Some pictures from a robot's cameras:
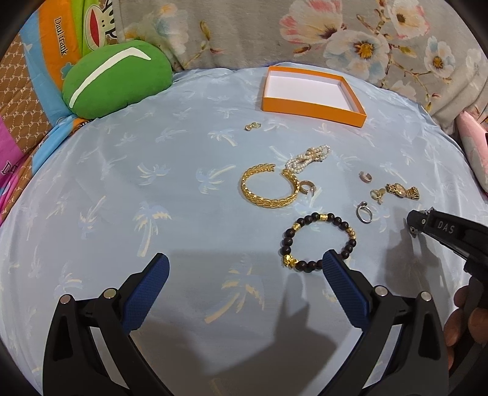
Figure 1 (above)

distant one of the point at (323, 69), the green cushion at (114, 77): the point at (323, 69)
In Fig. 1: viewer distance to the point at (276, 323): 10.8 centimeters
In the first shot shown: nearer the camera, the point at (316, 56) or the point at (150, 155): the point at (150, 155)
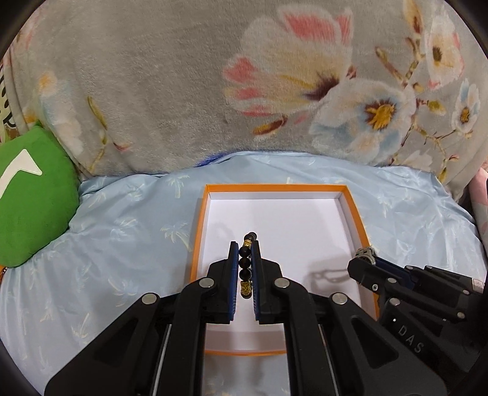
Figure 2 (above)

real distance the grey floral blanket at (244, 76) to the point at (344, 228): 25.3 centimeters
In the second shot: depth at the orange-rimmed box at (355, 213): 22.5 centimeters
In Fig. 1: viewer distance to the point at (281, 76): 43.1 centimeters
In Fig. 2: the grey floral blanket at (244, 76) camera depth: 21.3 centimeters
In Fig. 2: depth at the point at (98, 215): 23.7 centimeters
